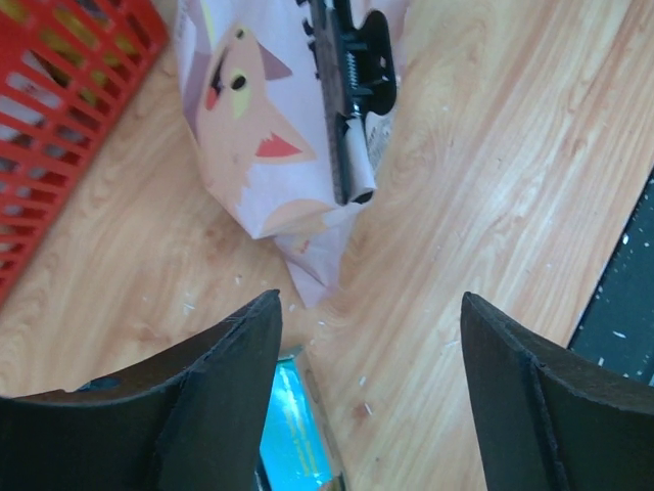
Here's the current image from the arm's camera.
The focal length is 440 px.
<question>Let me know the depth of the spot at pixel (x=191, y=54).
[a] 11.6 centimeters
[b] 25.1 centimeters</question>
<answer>b</answer>
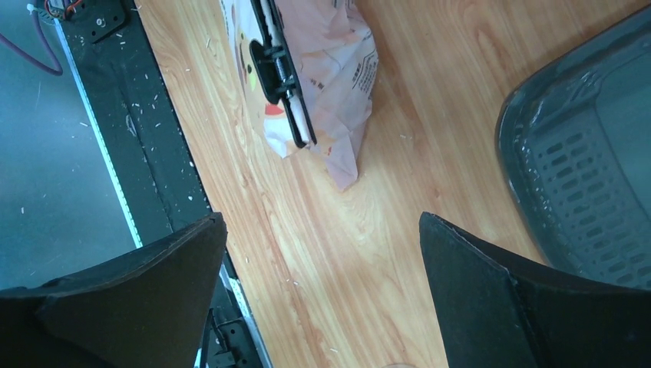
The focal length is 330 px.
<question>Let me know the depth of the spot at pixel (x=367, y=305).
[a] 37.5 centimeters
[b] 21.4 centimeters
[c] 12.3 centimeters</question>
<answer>a</answer>
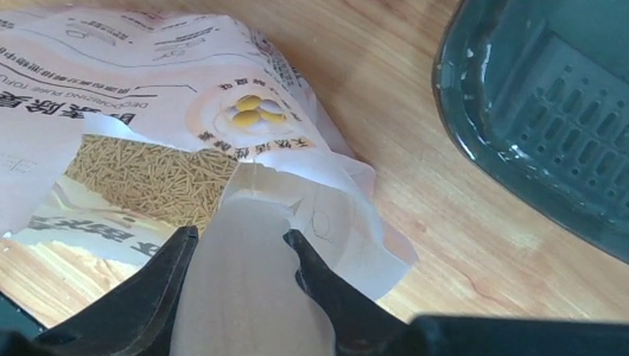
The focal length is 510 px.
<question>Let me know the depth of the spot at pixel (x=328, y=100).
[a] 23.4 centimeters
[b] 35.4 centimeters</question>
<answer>b</answer>
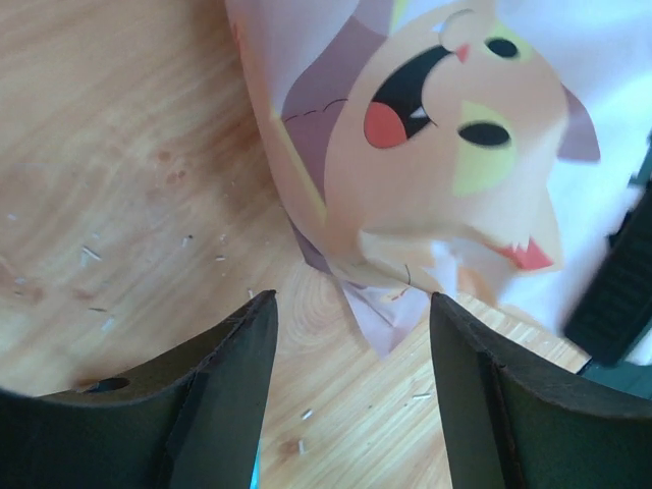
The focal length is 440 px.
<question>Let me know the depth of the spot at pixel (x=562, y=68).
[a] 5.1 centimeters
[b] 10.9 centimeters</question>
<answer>b</answer>
